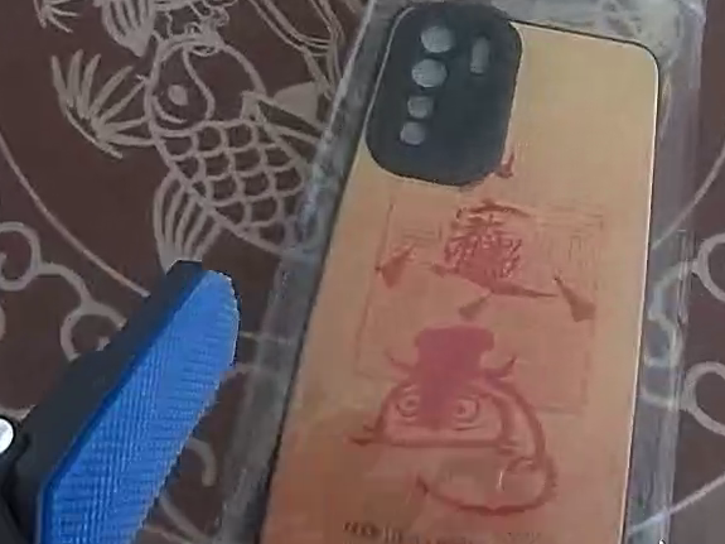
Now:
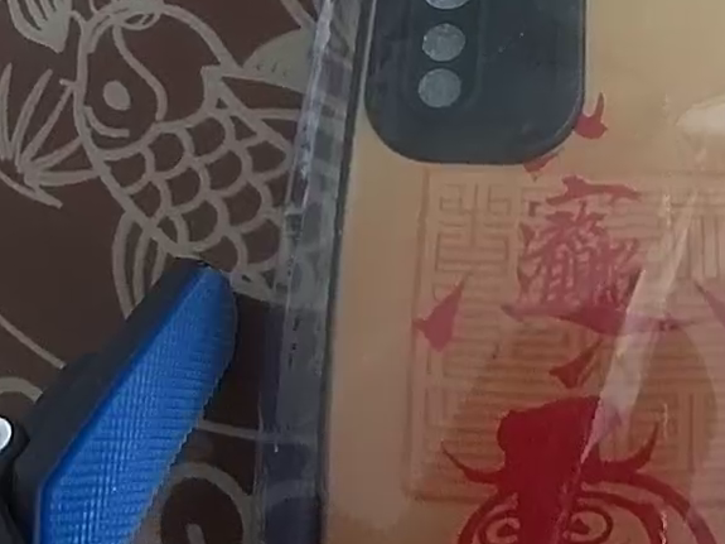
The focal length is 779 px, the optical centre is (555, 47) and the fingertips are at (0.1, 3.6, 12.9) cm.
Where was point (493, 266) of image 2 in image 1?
[430, 242]
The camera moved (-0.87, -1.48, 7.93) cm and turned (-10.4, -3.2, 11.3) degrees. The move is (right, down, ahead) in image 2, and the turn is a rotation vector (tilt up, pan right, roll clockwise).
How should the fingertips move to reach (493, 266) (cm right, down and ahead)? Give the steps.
In image 1: (430, 242)
Lens distortion: small
Without the rotation = (430, 242) rotated by (10.4, 3.2, -11.3) degrees = (503, 112)
Shift in y = 112 − 266 = -154 px
Pixels from centre = 112 − 47 = 65 px
Depth = (focal length × move down − pixels from centre × move ahead) / shift = (779 × (-1.48) − 65 × 7.93) / (-154) = (-1152.92 − 515.45) / (-154) = -1668.37 / (-154) = 10.8 cm
Right of the camera = (x − centre x) × depth / focal length = (493 − 555) × 10.8 / 779 = -0.9 cm
Down from the camera = (y − centre y) × depth / focal length = (266 − 47) × 10.8 / 779 = 3.0 cm
From the fingertips = (right, down, depth) − fingertips = (-0.9, 3.0, 10.8) − (0.1, 3.6, 12.9) = (-1.0, -0.6, -2.1) cm
Would closing now pinch that exact spot? maybe
